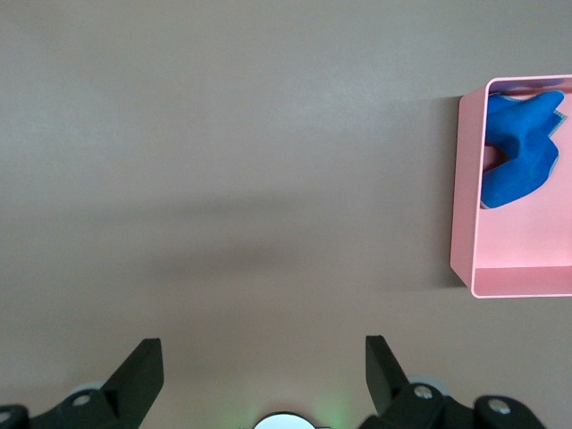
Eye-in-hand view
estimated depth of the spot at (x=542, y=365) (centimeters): 65.8
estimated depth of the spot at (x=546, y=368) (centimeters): 65.8
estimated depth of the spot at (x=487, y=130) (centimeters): 54.0
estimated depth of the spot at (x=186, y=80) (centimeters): 57.8
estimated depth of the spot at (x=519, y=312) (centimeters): 63.8
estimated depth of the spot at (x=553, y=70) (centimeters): 55.6
